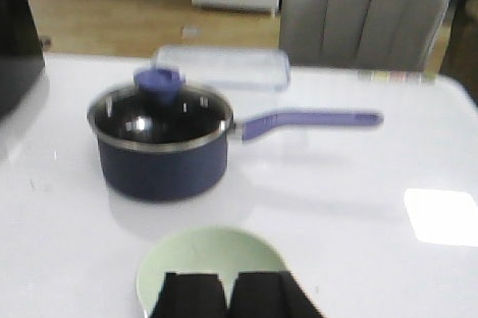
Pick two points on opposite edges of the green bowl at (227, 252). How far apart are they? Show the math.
Real span ≈ 13.0 cm
Opposite edges: (137, 279), (277, 252)
Apparent span = √((277 − 137)² + (279 − 252)²) = 143 px
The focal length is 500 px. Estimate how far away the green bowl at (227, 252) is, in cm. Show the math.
Depth = focal length × real span / apparent span = 500 × 13.0 / 143 = 45.5 cm
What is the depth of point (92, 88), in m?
0.831
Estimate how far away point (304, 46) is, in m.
1.679
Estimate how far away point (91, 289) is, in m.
0.495
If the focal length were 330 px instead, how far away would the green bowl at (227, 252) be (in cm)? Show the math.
Depth = focal length × real span / apparent span = 330 × 13.0 / 143 = 30.0 cm
